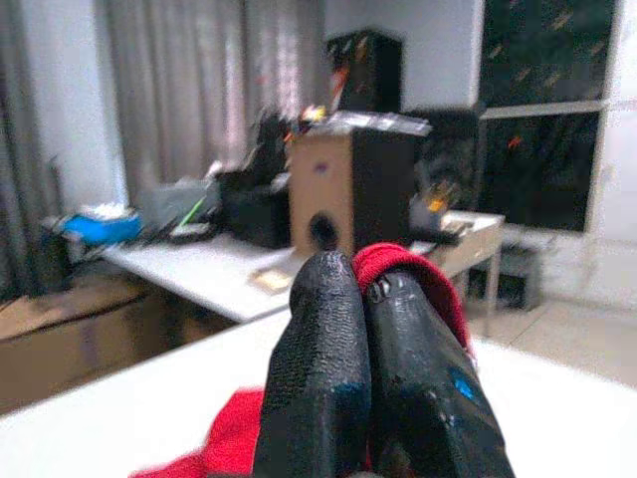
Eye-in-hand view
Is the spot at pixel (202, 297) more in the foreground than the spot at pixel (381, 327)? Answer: no
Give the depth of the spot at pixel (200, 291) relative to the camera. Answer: 0.872 metres
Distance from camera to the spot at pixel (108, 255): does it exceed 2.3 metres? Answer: no
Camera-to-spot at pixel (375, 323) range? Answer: 0.072 metres
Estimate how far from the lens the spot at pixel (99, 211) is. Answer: 1.308 metres
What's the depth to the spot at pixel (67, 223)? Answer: 1.281 metres
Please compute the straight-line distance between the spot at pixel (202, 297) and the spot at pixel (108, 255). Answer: 0.489 metres
